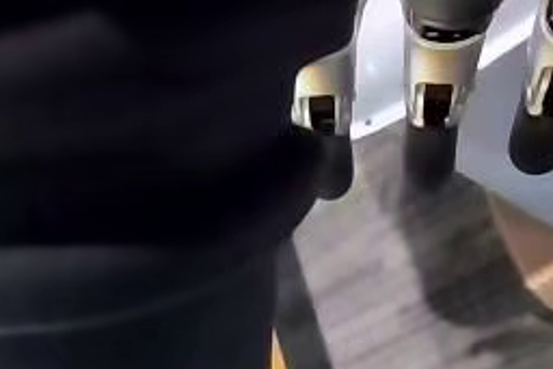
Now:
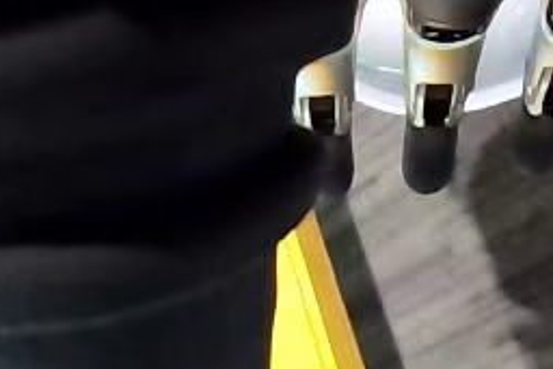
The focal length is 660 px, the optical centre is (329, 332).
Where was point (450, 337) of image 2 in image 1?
[379, 347]
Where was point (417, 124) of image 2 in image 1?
on the gripper
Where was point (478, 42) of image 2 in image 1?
on the gripper
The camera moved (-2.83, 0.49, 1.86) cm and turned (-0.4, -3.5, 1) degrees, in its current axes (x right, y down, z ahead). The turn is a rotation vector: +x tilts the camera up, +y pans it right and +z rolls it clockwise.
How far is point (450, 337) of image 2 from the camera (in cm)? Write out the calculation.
In image 1: (379, 347)
Lens distortion: small
Corrected for the turn = (379, 347) rotated by (0.4, 3.5, -1) degrees = (420, 341)
Parallax in x = 420 - 450 = -30 px
Pixels from centre = 420 - 329 = 91 px
Depth = (focal length * move right - pixels from centre * move ahead) / parallax = (660 * (-2.83) - 91 * 1.86) / (-30) = (-1867.8 - 169.26) / (-30) = -2037.06 / (-30) = 67.9 cm
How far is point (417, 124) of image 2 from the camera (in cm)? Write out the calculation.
In image 1: it moves with the camera, so can't triangulate
Depth ~ 15.0 cm
